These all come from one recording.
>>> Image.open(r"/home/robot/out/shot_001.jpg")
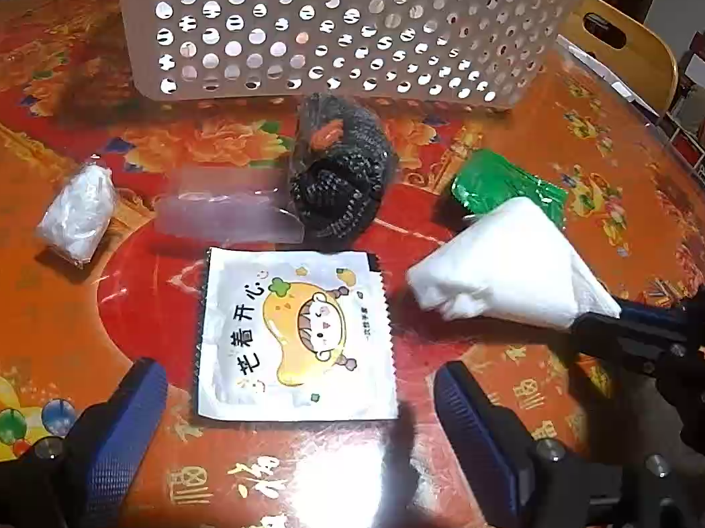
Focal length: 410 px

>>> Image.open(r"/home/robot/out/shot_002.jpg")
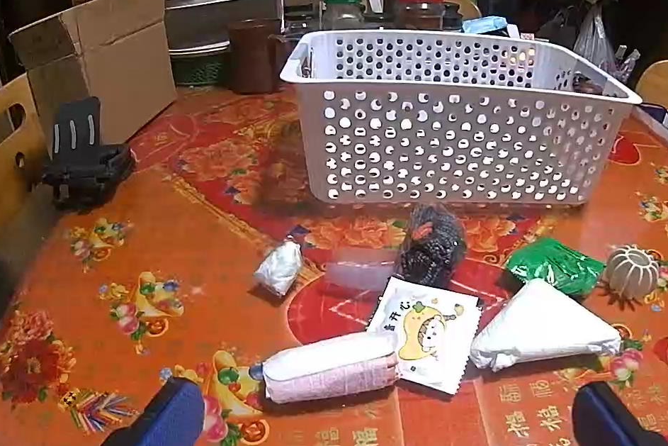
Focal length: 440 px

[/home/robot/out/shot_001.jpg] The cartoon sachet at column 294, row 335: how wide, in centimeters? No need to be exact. Just about 6 cm.
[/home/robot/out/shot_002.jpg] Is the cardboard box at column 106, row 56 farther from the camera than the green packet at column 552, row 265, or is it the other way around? the cardboard box
